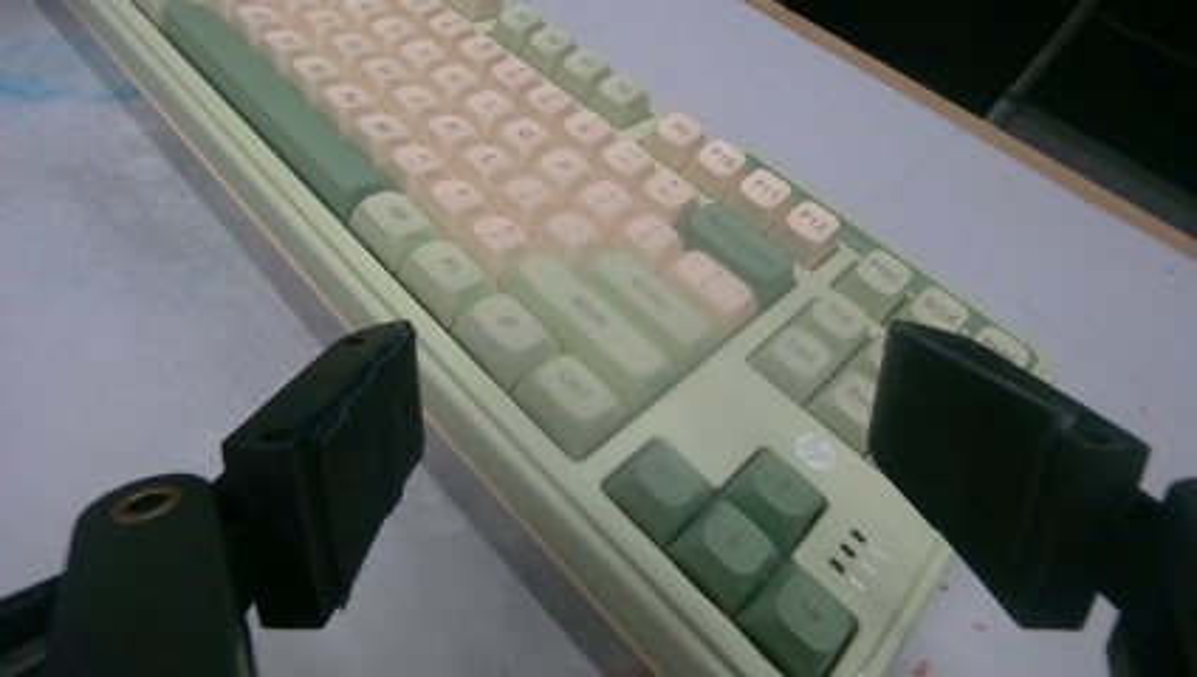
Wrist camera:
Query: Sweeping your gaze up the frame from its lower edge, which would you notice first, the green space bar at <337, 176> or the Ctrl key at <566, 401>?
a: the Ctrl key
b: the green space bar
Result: a
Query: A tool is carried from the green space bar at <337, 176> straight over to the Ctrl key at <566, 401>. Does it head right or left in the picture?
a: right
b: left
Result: a
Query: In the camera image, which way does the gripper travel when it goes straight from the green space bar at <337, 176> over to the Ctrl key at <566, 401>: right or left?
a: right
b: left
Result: a
